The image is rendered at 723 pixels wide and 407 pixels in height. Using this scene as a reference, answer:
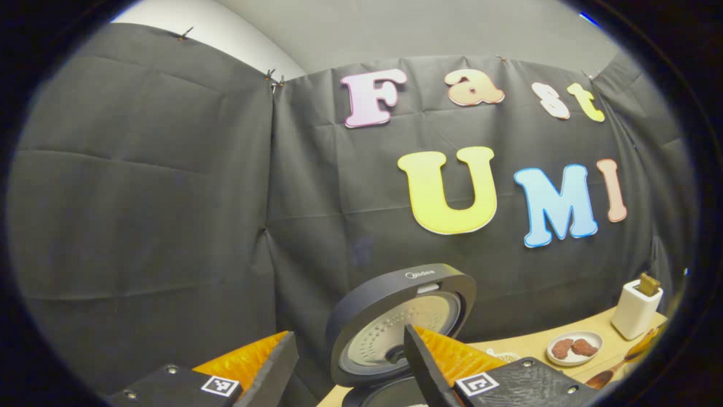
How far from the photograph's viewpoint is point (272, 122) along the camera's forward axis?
1.055 metres

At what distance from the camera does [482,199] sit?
2.259 ft

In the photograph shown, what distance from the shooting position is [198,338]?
0.452m

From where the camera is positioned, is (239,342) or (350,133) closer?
(239,342)

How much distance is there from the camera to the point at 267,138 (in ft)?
3.350

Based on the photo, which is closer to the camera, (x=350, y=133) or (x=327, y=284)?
(x=327, y=284)

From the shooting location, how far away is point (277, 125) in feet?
3.359

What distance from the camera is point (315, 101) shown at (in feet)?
3.306

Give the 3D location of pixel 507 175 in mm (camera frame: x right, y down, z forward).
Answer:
(524, -118, 706)

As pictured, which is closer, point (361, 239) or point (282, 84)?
point (361, 239)

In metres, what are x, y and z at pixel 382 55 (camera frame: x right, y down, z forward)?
(0.310, -2.216, 2.453)

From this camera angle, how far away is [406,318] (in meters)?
0.254

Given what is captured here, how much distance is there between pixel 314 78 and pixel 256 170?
659mm

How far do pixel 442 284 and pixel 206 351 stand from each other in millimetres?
735

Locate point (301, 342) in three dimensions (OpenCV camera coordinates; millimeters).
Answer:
(-235, 634, 751)

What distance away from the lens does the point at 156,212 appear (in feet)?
1.530

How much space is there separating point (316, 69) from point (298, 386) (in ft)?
12.803

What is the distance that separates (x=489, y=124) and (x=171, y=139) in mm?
1150

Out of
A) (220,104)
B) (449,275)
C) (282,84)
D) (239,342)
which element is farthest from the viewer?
(282,84)

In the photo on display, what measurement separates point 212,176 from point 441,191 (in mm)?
795

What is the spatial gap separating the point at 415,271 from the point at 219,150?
840 millimetres

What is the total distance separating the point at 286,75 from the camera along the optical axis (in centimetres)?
241.0

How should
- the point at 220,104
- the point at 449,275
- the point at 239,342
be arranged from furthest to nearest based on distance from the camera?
the point at 220,104, the point at 239,342, the point at 449,275
